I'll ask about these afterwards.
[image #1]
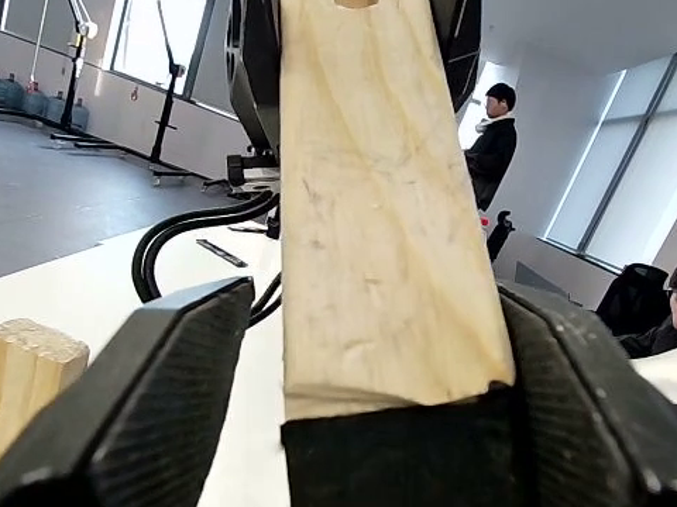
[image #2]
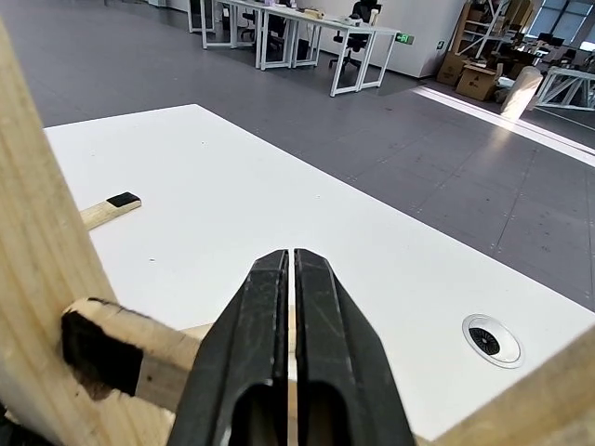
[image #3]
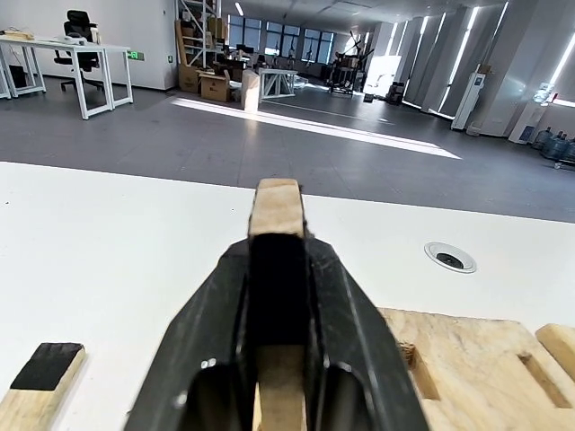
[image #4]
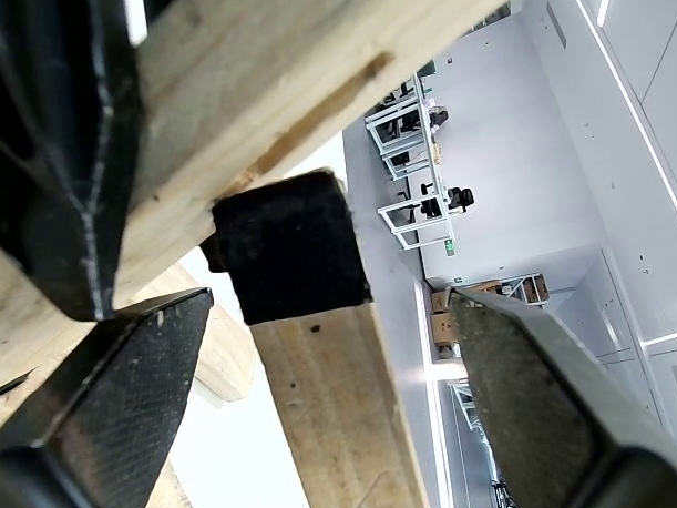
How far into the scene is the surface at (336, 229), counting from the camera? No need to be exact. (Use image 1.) 10 cm.
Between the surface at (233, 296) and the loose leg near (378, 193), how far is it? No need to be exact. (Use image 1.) 4 cm.
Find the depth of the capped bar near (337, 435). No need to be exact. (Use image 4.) 8 cm.
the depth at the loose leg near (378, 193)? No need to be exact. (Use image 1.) 10 cm.
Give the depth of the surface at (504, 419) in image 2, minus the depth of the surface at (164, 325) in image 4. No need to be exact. 5 cm.
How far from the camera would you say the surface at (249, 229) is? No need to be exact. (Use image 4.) 8 cm.
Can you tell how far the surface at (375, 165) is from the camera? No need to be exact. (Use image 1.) 10 cm.
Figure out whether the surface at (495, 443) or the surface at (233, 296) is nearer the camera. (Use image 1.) The surface at (495, 443).
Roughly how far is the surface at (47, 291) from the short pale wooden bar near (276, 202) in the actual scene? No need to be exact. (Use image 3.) 24 cm.
